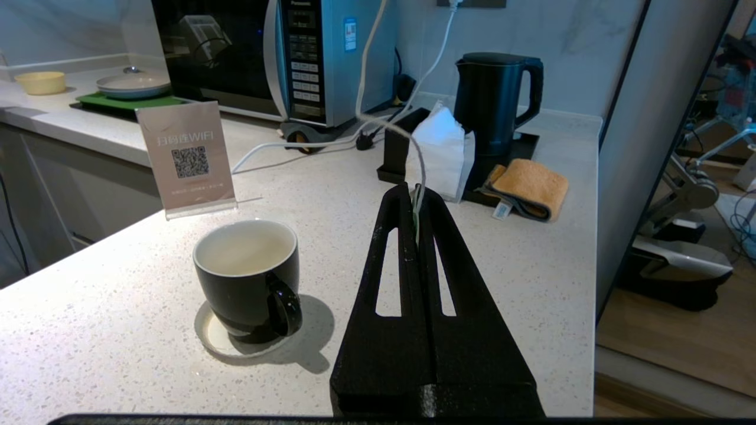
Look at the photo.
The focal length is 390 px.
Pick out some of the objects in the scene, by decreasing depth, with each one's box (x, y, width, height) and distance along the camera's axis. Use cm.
- yellow bowl: [15, 71, 51, 25], 108.7 cm
- green cutting board: [76, 92, 108, 18], 100.0 cm
- microwave oven: [152, 0, 245, 128], 76.2 cm
- black electric kettle: [454, 53, 89, 136], 71.7 cm
- black tray: [376, 108, 163, 99], 63.1 cm
- white tissue pack: [405, 101, 70, 101], 60.9 cm
- brown towel: [480, 159, 89, 62], 59.4 cm
- QR code sign: [171, 146, 38, 32], 53.8 cm
- black mug: [193, 220, 109, 124], 38.7 cm
- white saucer: [194, 300, 97, 59], 37.2 cm

